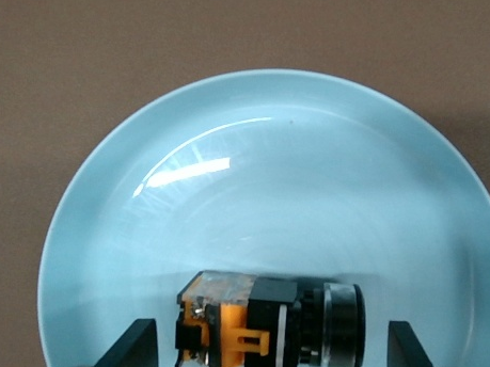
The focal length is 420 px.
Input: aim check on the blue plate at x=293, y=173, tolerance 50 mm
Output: no
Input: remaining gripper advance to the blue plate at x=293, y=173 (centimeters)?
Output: 0.9 cm
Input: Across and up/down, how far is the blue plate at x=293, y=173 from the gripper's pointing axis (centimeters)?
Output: right 0.8 cm / up 6.8 cm
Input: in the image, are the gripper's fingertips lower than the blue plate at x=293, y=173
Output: yes
